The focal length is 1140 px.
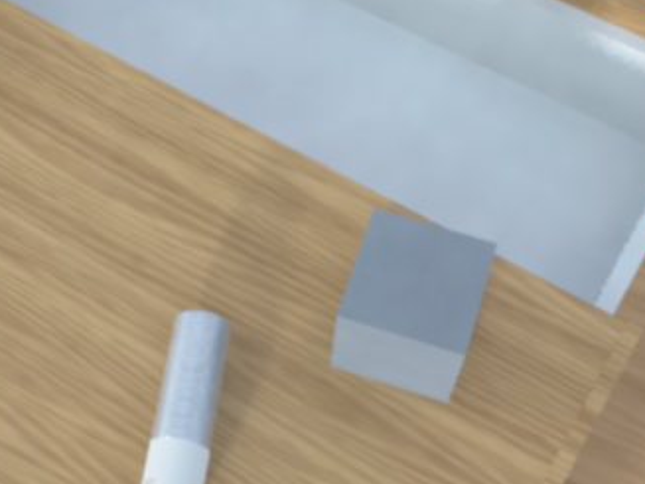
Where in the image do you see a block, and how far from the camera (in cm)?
[411, 305], 38.9 cm

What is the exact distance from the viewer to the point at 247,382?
1.378ft

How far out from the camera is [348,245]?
44.9 centimetres

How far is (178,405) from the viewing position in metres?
0.393

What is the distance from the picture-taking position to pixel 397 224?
403 mm

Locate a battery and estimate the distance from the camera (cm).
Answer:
(186, 415), 39.1 cm

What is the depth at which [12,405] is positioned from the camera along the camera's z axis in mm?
411
